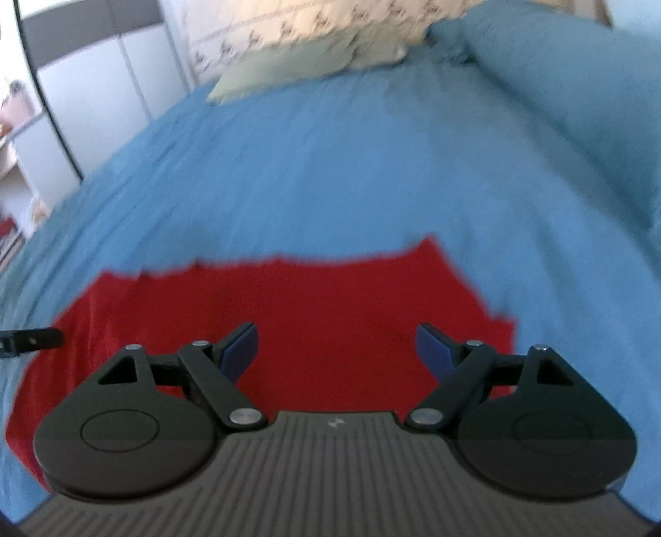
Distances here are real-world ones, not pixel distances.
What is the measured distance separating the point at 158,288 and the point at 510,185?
376mm

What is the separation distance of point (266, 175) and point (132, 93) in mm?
1310

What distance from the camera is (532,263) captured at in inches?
8.18

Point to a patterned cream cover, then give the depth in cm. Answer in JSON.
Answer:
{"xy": [314, 21], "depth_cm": 93.2}

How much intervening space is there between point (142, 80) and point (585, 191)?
169.5 centimetres

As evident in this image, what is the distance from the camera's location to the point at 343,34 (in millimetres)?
849

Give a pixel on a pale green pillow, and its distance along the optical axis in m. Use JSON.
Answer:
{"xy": [281, 70], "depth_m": 0.799}

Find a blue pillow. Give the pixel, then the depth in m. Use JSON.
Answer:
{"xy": [558, 70], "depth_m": 0.277}

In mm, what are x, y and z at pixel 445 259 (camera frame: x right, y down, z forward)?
(85, -5, 230)

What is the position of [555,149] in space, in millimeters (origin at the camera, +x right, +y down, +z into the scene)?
(292, -156, 313)

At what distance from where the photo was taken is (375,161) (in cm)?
36.1

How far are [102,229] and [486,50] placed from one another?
862 millimetres

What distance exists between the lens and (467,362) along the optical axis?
80mm

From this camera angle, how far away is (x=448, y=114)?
0.442 m

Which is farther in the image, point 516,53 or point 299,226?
point 516,53

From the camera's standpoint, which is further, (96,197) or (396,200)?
(96,197)

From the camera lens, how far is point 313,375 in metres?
0.181

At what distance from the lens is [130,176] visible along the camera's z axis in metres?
0.538

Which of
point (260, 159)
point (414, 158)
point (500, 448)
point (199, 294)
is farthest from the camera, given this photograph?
point (260, 159)

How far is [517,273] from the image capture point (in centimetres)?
20.5
